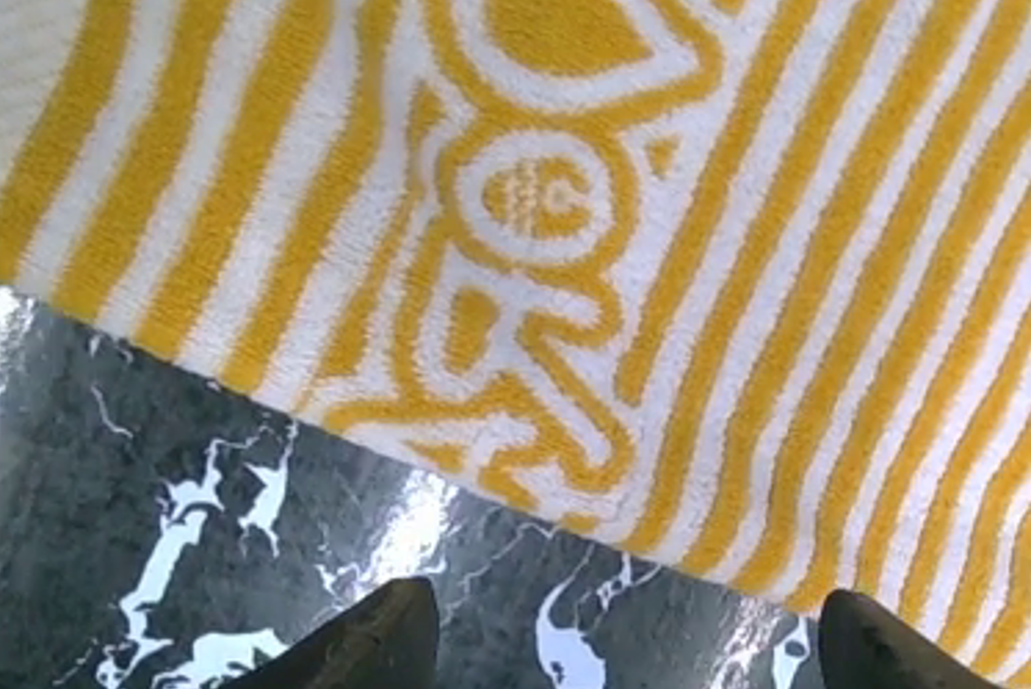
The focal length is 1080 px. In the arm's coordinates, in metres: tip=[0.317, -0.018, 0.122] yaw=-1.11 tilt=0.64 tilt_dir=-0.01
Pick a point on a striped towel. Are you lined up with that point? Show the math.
Striped towel: pixel (689, 172)
Where the gripper would land if lowered vertically: (484, 421)
Gap right in the picture: about 0.048 m
Gap up in the picture: about 0.054 m
Picture right, in the arm's axes = (cos(yaw), sin(yaw)) = (cos(-1.11), sin(-1.11)) = (0.445, -0.896)
Picture up, in the arm's axes = (-sin(yaw), cos(yaw)) = (0.896, 0.445)
Move = gap right * picture right + gap up * picture up = 0.048 * (0.445, -0.896) + 0.054 * (0.896, 0.445) = (0.070, -0.019) m
Goal = tip + move = (0.317, -0.018) + (0.070, -0.019) = (0.387, -0.037) m
Length of the move = sqrt(0.070^2 + (-0.019)^2) = 0.073 m
Lined up (within 0.02 m)? 0.073 >= 0.02, so no
